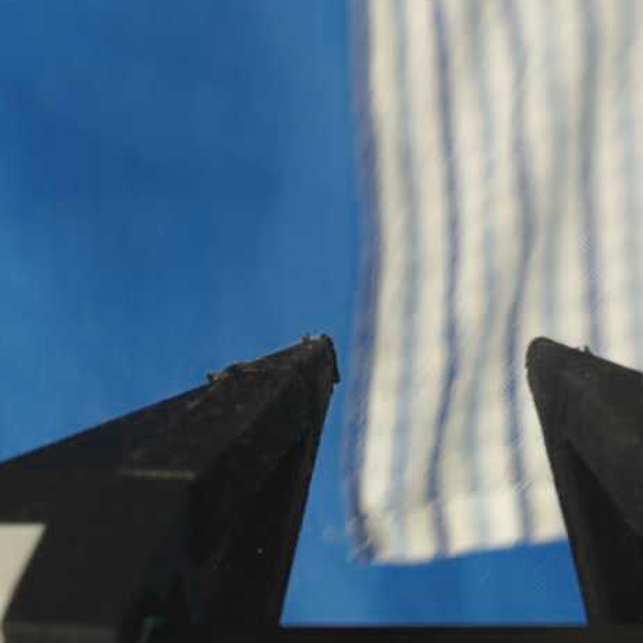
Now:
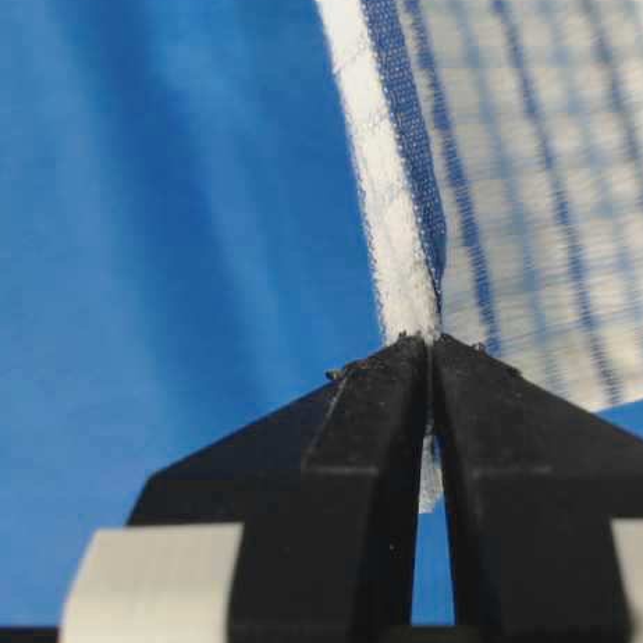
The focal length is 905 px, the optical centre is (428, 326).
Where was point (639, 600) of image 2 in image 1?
on the gripper
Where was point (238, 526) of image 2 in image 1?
on the gripper
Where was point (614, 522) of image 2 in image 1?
on the gripper
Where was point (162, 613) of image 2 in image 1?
on the gripper
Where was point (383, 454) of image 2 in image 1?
on the gripper
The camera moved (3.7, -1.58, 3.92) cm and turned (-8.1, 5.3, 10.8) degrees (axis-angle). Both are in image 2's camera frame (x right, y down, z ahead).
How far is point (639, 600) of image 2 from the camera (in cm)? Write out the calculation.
Match in image 1: it moves with the camera, so can't triangulate
Depth: about 7.1 cm
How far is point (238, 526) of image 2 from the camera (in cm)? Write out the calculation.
Match in image 1: it moves with the camera, so can't triangulate
Depth: about 7.9 cm
